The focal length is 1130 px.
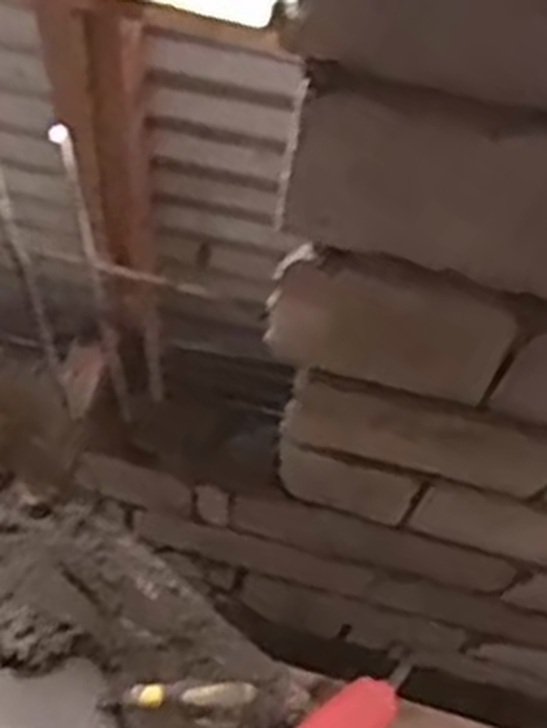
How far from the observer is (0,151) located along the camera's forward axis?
1.274 m

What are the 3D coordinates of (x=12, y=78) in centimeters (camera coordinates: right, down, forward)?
(-27.2, -29.6, 117.2)

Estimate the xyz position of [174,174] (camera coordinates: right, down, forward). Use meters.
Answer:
(-0.111, -0.210, 1.260)

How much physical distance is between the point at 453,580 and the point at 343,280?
0.827 meters

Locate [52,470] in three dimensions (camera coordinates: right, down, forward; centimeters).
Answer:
(-25.5, 12.4, 127.9)

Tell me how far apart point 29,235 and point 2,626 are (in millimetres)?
490

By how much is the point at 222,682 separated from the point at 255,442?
396 millimetres

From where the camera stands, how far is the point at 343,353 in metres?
1.033

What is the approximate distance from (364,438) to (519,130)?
58.3 centimetres

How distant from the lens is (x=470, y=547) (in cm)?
151.9

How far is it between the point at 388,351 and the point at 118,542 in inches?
16.18

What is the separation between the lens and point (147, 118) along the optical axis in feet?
3.830

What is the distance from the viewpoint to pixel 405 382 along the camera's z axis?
1.065 metres

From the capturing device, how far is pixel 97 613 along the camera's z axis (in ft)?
3.951

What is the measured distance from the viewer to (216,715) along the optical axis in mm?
1195

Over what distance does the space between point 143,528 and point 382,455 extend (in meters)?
0.651

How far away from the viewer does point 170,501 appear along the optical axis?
63.80 inches

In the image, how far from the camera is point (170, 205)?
131.0 cm
